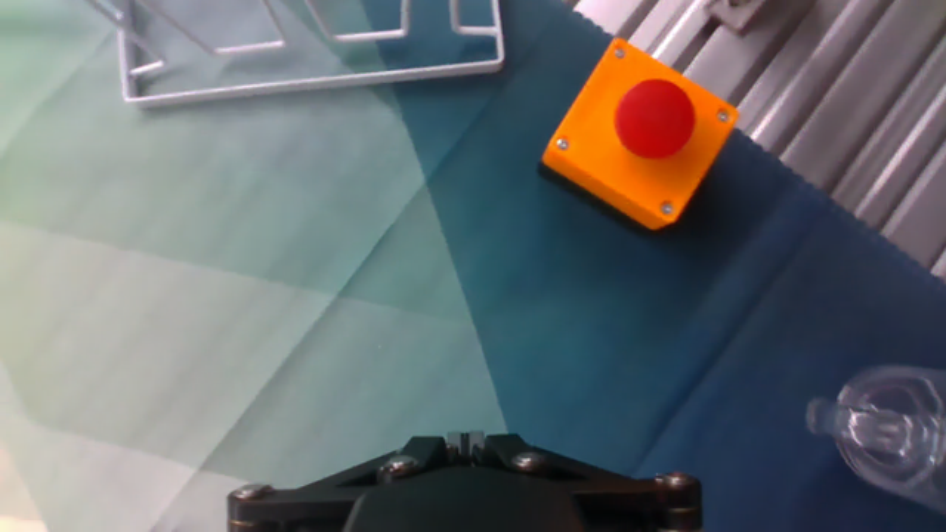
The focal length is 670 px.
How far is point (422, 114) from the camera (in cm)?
42.0
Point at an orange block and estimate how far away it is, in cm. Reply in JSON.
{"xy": [636, 145], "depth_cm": 33.5}
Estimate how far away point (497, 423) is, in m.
0.41
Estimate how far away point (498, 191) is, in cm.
41.8
